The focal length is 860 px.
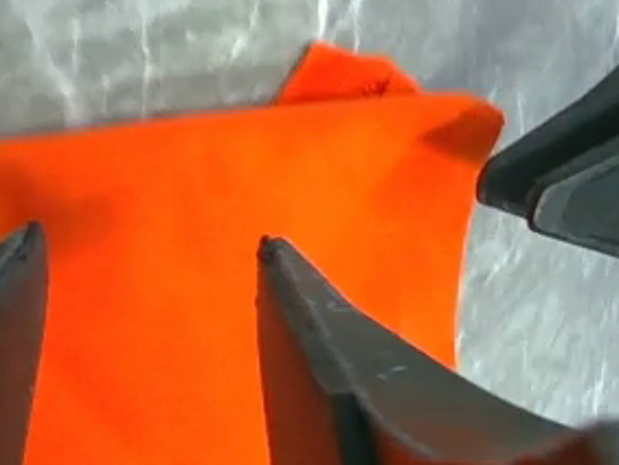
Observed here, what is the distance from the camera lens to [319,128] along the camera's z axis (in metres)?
0.276

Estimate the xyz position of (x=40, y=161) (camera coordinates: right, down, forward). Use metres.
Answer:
(-0.067, -0.018, 0.207)

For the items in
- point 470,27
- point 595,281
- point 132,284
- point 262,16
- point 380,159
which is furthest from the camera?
point 595,281

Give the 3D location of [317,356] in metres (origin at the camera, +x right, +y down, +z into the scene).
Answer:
(0.001, 0.013, 0.095)

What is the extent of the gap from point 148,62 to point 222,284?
0.069 metres

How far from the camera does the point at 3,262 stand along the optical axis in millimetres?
122

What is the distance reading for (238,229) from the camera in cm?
25.9

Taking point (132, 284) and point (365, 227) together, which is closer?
point (132, 284)

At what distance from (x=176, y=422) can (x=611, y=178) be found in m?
0.137

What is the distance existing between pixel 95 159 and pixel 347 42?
0.122 metres

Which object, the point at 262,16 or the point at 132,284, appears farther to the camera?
the point at 262,16

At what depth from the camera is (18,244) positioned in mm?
133

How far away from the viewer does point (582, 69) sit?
1.481ft

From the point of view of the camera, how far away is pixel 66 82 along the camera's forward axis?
0.721ft

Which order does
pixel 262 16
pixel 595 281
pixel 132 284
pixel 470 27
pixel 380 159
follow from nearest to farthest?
pixel 132 284 < pixel 262 16 < pixel 380 159 < pixel 470 27 < pixel 595 281

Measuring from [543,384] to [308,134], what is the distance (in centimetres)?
23.6

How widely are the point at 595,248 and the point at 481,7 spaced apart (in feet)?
0.538

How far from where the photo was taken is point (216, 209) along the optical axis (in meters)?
0.252

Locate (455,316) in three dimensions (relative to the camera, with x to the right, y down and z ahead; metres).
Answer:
(0.060, 0.035, 0.382)

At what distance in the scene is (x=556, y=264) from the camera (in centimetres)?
45.0

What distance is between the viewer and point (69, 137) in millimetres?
214

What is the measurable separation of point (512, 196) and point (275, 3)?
96 millimetres
